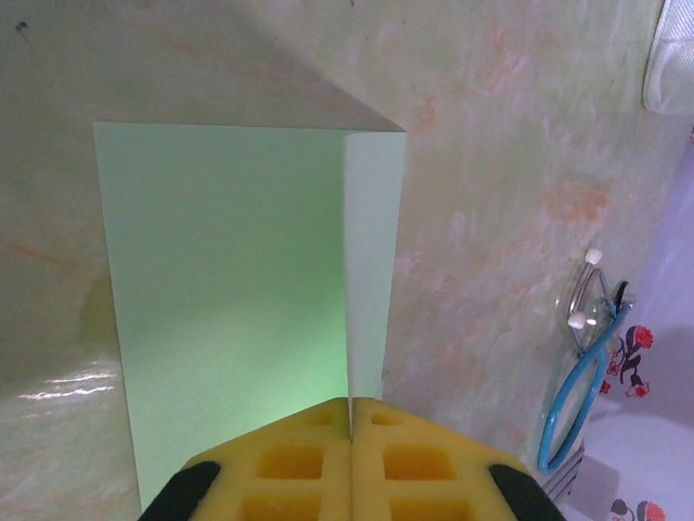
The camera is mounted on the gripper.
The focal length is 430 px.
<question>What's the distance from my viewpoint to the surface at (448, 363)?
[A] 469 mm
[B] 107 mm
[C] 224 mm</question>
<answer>C</answer>
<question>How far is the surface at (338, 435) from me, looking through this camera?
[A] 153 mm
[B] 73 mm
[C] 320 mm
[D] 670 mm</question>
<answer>B</answer>
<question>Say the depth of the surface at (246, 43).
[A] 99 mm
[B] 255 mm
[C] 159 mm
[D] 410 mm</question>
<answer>A</answer>
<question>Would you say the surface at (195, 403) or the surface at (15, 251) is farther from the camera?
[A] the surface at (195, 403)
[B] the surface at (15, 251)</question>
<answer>A</answer>
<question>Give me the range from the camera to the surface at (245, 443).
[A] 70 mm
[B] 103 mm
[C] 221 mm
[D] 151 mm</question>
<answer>A</answer>
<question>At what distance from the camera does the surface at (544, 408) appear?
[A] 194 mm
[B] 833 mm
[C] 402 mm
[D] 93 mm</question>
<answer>C</answer>
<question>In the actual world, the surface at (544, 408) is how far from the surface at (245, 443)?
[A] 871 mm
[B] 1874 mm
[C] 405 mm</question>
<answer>C</answer>
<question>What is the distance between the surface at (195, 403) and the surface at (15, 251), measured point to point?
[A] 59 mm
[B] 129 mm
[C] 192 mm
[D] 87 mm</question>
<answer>A</answer>
